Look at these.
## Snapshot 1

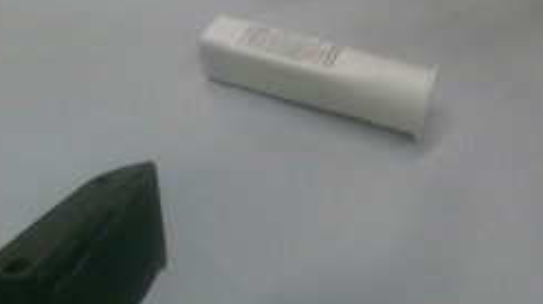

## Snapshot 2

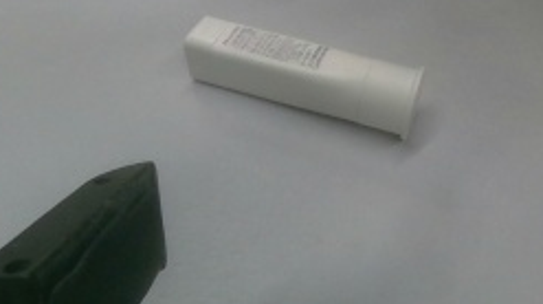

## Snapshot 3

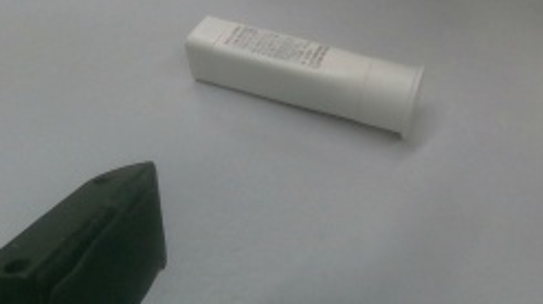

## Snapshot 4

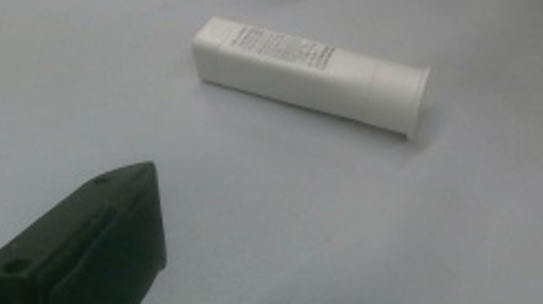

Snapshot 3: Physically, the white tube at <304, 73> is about 8.9 centimetres in length.
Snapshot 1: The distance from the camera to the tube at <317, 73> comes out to 17.1 centimetres.
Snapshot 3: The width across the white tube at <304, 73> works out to 2.4 centimetres.
